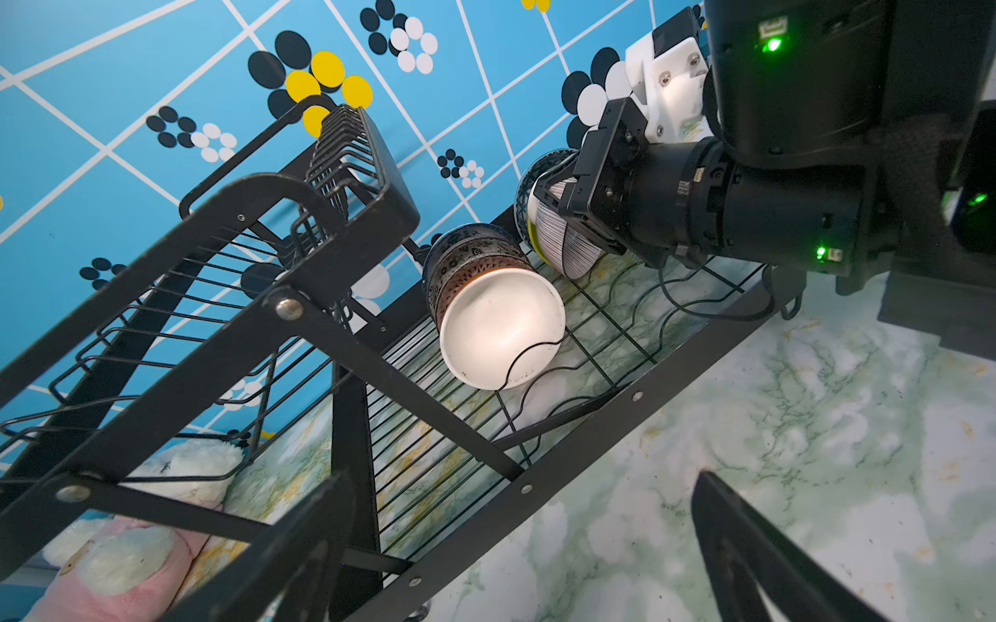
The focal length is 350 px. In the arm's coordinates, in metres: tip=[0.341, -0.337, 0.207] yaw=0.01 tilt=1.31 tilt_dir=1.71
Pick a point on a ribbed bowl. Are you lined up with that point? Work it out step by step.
Ribbed bowl: pixel (561, 242)
Going straight down, the gripper lands at: (657, 599)
Gap right in the picture ~ 0.006 m (measured in the arm's xy plane; from this camera angle, the point appears left of the landing spot)
Gap up in the picture ~ 0.197 m
Picture right, in the arm's axes = (cos(yaw), sin(yaw)) = (cos(0.01), sin(0.01)) = (1.000, 0.010)
Picture up, in the arm's axes = (-sin(yaw), cos(yaw)) = (-0.010, 1.000)
Move = gap right * picture right + gap up * picture up = 0.006 * (1.000, 0.010) + 0.197 * (-0.010, 1.000) = (0.004, 0.197) m
New position = tip + move = (0.341, -0.337) + (0.004, 0.197) = (0.345, -0.140) m
Length of the move = sqrt(0.004**2 + 0.197**2) = 0.197 m
Lined up (within 0.02 m)? 0.197 >= 0.02, so no
